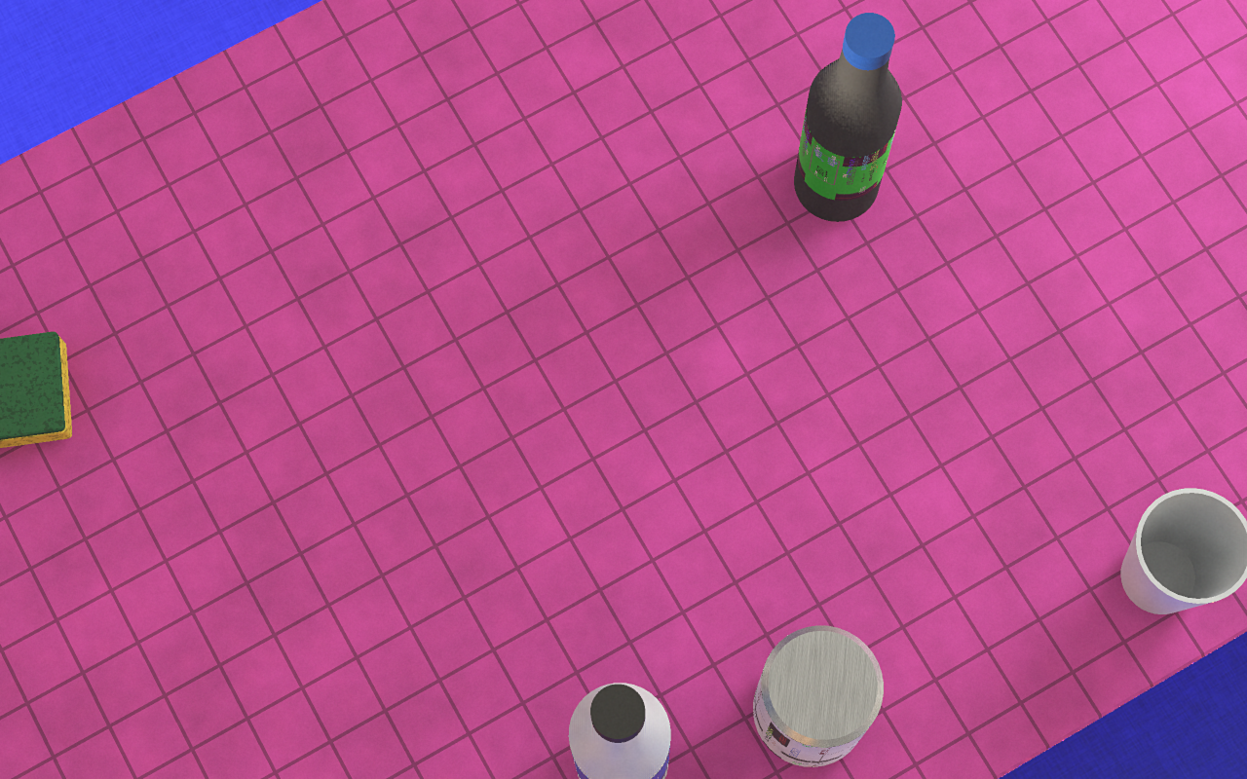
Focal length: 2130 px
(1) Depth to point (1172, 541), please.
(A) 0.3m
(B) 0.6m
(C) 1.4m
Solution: C
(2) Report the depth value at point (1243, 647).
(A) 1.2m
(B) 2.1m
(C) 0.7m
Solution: B
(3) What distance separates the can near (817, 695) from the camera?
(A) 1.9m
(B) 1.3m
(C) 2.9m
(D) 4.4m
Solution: B
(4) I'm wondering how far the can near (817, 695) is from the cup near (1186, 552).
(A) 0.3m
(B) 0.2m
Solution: A
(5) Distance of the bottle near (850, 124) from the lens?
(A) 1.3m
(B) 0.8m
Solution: A
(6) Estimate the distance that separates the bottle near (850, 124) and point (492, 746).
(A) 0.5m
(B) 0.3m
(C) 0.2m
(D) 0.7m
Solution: A
